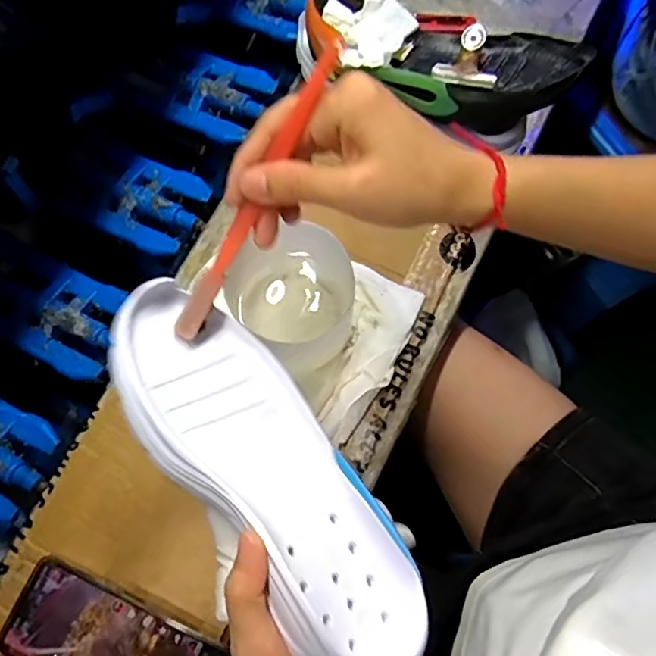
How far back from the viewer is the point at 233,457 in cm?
29.5

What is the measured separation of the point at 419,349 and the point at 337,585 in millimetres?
233

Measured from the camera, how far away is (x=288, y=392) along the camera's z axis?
328mm

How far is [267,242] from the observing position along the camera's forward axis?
1.008 ft

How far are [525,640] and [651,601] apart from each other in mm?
147

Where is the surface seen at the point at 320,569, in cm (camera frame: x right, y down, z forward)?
(-0.4, 12.6, 28.3)

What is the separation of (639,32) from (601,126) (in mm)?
120

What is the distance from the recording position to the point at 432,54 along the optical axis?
0.508m

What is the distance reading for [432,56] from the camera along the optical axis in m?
0.507

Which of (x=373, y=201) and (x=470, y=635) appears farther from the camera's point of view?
(x=470, y=635)

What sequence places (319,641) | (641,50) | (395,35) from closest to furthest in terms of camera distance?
1. (319,641)
2. (395,35)
3. (641,50)

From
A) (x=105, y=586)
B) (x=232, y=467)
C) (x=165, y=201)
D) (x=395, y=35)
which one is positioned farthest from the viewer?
(x=165, y=201)

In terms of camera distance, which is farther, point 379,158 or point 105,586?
point 105,586

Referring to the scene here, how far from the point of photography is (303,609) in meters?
0.265

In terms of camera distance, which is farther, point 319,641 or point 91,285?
point 91,285

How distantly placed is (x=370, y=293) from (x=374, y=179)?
0.714 ft

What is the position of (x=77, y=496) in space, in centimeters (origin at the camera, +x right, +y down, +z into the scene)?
(-20.0, 13.5, 43.2)

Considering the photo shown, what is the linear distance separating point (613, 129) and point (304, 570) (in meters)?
0.799

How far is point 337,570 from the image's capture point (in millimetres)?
288

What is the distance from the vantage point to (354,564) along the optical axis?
0.294m

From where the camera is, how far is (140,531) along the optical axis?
0.422m

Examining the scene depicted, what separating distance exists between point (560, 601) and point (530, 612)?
0.82 inches

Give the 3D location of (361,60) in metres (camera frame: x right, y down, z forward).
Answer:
(0.028, -0.224, 0.488)
